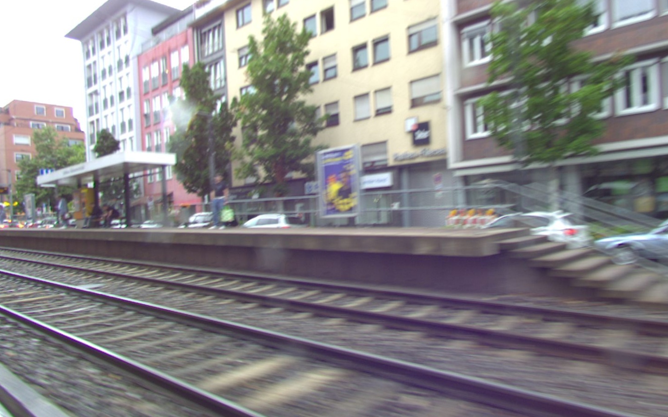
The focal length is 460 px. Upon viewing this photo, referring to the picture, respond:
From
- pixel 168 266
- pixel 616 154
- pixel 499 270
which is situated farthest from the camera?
pixel 616 154

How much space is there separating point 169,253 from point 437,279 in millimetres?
10408

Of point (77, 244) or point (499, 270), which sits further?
point (77, 244)

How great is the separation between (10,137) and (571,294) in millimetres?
86702

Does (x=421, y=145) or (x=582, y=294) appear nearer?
(x=582, y=294)

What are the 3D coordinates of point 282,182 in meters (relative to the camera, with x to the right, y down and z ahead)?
(-2.70, -1.35, 24.34)

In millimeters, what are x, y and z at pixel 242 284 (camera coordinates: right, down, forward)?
(-2017, 1632, 10221)

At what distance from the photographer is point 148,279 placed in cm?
1077

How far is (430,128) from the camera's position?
2241 cm

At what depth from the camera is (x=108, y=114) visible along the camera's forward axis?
47169 millimetres

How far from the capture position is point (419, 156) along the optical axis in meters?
22.9

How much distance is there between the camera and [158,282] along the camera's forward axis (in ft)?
34.1

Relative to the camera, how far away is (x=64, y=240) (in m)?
22.9

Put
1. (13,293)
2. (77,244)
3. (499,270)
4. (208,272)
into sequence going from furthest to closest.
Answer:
(77,244) > (208,272) > (13,293) > (499,270)

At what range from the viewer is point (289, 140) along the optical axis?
2584 cm

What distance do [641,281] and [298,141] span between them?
18.5m

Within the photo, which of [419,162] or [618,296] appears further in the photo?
[419,162]

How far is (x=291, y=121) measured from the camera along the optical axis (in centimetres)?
2575

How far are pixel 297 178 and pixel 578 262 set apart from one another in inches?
899

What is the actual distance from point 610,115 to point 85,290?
17801mm

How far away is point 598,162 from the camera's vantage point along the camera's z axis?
19.6 metres

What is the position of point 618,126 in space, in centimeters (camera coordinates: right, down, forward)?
(1055, -295, 1676)

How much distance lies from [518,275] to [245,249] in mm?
7661
